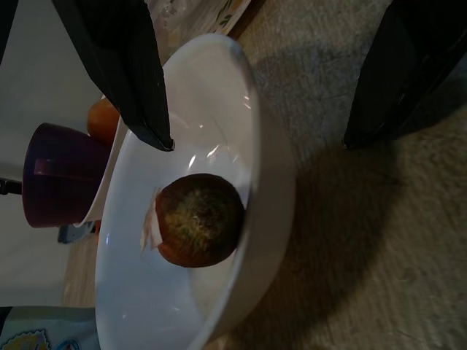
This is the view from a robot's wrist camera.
- Compute the depth of the white bowl in camera coordinates. (Unit: centimeters) Digits only.
= 16.0
- Determine the physical width of the round brown fruit. (Unit: centimeters) Digits only.
= 2.4
